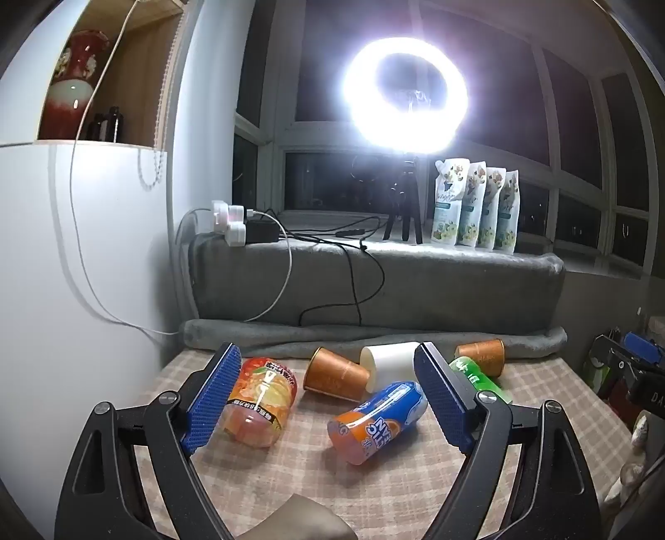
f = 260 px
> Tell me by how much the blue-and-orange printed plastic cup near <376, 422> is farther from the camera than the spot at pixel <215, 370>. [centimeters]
15.0
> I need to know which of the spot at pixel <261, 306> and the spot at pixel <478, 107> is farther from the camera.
spot at pixel <478, 107>
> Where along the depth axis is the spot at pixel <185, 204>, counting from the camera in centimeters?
47.7
